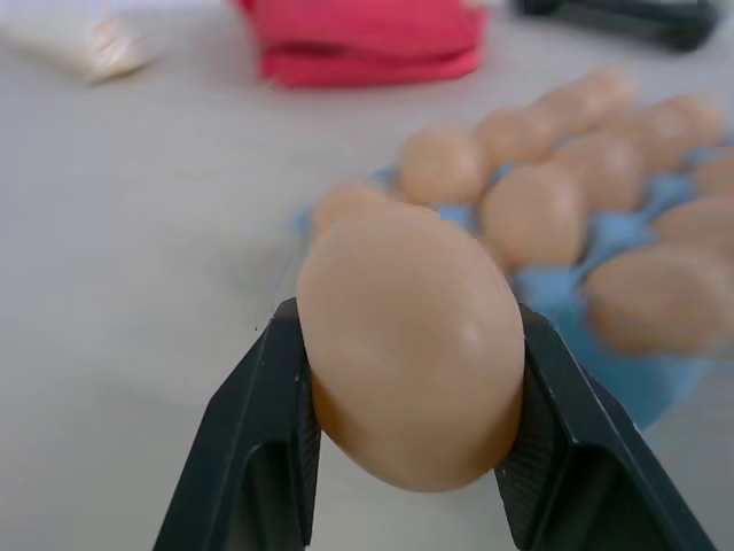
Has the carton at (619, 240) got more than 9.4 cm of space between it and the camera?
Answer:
Yes.
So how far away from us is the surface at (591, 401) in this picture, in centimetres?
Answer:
About 6.2 cm.
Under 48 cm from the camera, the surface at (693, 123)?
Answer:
Yes.
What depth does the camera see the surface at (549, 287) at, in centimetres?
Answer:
It's 14.6 cm away.
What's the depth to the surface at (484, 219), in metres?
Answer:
The depth is 0.173 m.
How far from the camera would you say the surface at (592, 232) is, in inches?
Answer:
It's roughly 6.6 in from the lens.
